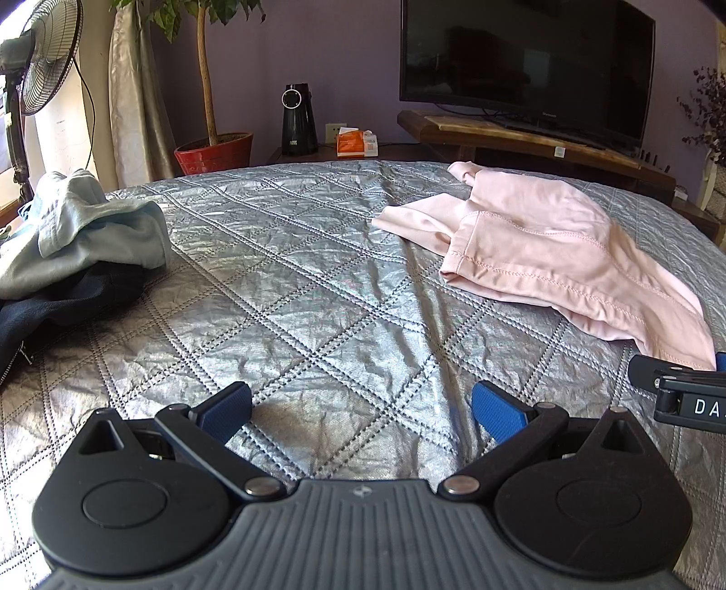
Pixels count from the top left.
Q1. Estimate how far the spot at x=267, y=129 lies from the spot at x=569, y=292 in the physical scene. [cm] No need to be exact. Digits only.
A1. 133

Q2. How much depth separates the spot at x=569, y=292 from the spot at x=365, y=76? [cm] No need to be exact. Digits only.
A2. 91

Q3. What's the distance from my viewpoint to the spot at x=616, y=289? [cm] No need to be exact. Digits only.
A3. 19

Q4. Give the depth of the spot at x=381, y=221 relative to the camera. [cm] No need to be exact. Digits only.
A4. 28

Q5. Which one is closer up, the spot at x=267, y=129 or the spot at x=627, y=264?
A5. spot at x=627, y=264

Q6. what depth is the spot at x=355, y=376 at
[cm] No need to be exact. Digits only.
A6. 17

